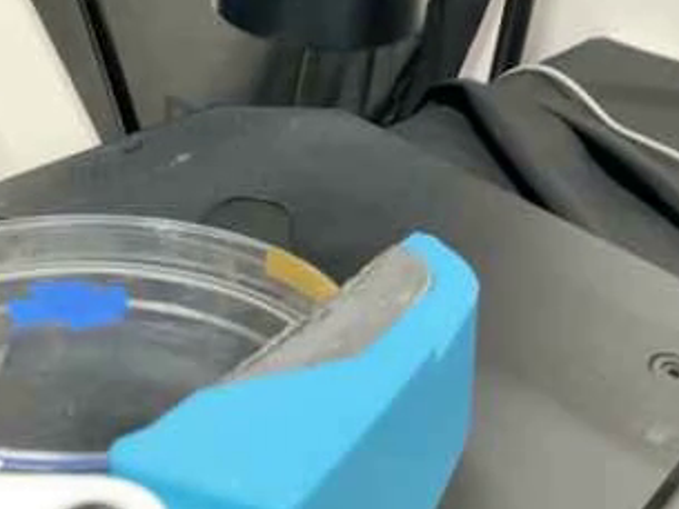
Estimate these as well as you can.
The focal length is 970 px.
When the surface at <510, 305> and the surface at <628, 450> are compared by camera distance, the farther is the surface at <510, 305>.
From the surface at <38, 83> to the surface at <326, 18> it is 15 centimeters.
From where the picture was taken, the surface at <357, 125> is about 34 centimeters away.
